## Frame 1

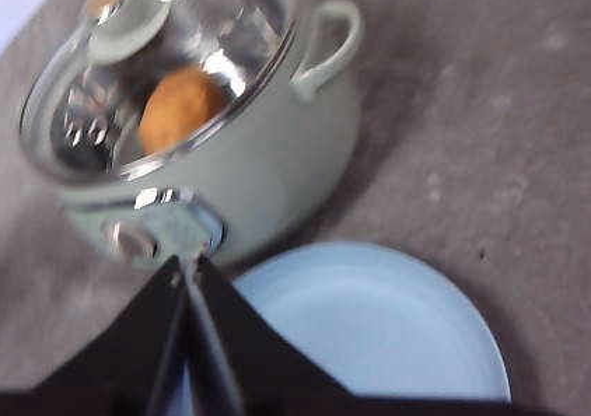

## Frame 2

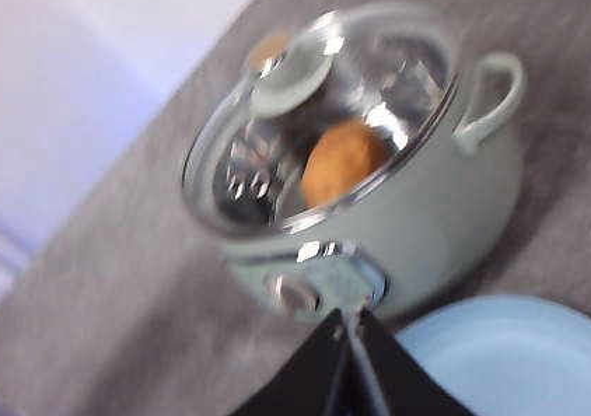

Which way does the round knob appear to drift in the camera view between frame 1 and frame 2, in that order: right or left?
right

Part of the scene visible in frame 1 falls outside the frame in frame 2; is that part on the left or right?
right

